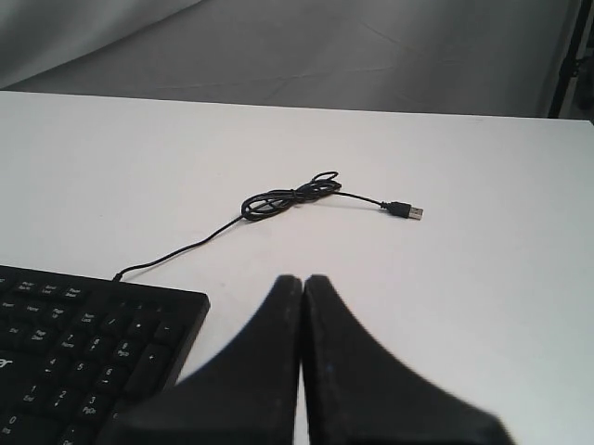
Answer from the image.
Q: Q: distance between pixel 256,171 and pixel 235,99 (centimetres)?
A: ~64.1 centimetres.
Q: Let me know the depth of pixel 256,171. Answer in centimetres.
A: ~53.1 centimetres.
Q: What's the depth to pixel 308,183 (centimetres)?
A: ~51.0 centimetres.
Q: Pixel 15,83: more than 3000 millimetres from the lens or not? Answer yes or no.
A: No.
